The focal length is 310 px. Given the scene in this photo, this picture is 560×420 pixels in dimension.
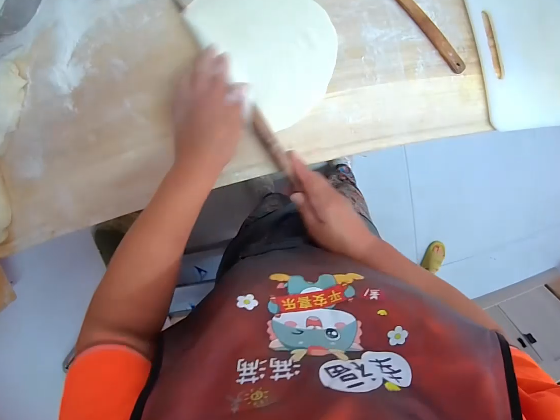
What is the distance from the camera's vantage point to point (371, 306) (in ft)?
0.815

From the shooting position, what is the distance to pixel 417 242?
1335 millimetres

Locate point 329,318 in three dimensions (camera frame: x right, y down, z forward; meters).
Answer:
(0.041, 0.091, 0.247)

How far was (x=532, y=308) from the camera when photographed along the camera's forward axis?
1.102 m

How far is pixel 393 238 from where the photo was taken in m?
1.373

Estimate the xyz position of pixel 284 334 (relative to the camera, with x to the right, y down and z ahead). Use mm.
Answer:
(4, 97, 229)

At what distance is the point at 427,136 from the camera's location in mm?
432

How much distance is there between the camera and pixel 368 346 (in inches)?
8.72

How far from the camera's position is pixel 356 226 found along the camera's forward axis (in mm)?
377

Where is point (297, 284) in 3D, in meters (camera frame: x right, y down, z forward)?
(0.016, 0.068, 0.277)

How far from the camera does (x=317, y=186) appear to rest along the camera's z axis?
40.9 centimetres

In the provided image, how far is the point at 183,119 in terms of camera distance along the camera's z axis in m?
0.358
